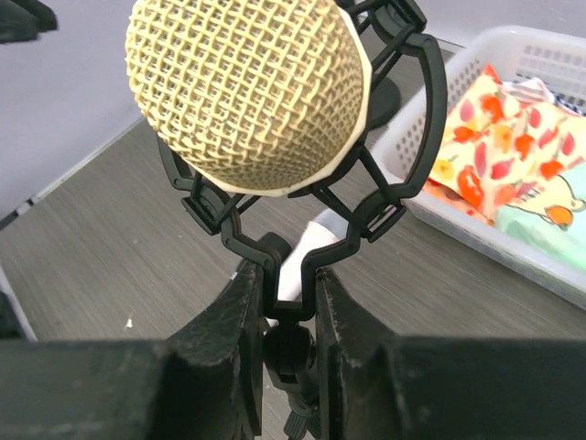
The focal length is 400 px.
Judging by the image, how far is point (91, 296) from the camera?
20.56 inches

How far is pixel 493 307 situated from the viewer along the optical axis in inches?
15.19

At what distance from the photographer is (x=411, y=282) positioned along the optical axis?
42.2 cm

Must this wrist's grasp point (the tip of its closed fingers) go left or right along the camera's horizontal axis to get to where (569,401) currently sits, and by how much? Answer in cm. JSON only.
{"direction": "right", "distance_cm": 2.1}

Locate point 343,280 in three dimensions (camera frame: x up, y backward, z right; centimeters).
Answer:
(-6.8, -44.3, 5.7)

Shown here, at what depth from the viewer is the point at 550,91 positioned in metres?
0.448

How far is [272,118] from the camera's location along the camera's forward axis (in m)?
0.084

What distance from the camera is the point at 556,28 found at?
1.665 feet

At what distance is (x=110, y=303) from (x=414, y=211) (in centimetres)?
39.2

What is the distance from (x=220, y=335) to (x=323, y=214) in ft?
1.211

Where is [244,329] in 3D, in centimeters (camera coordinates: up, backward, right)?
(-2.3, -8.5, -1.0)

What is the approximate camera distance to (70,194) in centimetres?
64.6

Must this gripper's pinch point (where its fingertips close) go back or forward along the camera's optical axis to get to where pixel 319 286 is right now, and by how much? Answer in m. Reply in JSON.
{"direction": "back", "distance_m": 0.032}

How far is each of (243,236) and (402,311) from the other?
0.317 metres

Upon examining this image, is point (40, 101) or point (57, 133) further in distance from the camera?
point (57, 133)

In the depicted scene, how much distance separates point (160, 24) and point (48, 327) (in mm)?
546

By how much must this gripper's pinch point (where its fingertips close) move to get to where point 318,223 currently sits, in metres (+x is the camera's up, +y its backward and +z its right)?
(0.016, -0.291, 0.028)

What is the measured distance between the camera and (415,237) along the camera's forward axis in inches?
17.68

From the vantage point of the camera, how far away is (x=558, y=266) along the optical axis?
0.291m

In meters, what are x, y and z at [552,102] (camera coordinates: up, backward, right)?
(0.132, -0.436, 0.291)

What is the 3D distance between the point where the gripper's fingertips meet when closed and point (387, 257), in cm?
31.6

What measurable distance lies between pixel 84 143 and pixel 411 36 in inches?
30.25

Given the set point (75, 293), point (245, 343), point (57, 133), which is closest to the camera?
point (245, 343)

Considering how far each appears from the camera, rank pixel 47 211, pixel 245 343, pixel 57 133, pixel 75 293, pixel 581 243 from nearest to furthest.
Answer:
pixel 245 343, pixel 581 243, pixel 75 293, pixel 47 211, pixel 57 133

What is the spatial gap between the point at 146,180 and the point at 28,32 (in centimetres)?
41.4

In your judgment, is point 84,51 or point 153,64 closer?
point 153,64

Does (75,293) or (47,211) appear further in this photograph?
(47,211)
